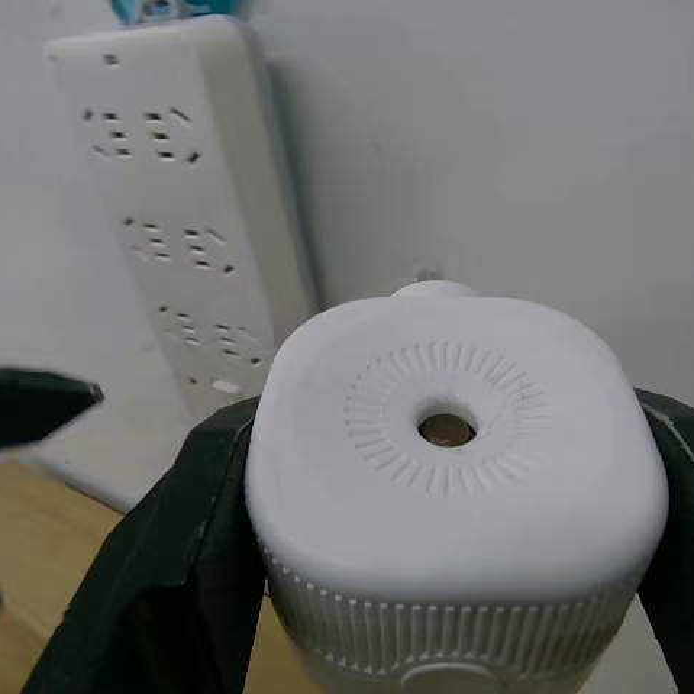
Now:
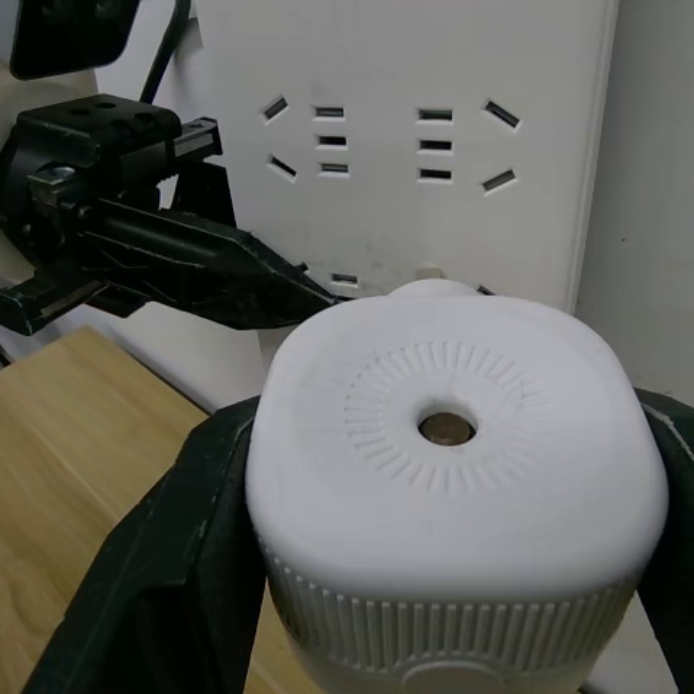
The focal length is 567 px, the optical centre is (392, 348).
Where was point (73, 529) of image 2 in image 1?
out of view
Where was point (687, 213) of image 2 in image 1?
[388, 265]
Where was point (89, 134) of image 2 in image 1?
moved
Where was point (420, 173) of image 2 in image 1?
[191, 265]
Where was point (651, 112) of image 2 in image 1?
[345, 205]
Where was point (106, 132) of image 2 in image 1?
moved
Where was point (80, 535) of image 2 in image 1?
[4, 654]
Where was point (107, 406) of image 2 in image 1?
[32, 528]
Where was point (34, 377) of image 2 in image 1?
out of view
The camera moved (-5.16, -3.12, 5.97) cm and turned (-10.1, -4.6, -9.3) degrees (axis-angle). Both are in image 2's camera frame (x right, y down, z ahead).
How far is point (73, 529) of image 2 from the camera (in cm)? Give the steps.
In image 1: out of view, so can't triangulate
Depth by eye ~ 39.3 cm
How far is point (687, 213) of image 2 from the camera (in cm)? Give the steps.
In image 1: (388, 265)
Lens distortion: small
Without the rotation = (388, 265) rotated by (10.1, 4.6, 9.3) degrees = (457, 163)
Disparity in x = 457 - 687 = -230 px
Pixels from centre = 457 - 392 = 65 px
Depth = (focal length * move right - pixels from centre * move ahead) / disparity = (567 * (-5.16) - 65 * 5.97) / (-230) = (-2925.72 - 388.05) / (-230) = -3313.77 / (-230) = 14.4 cm
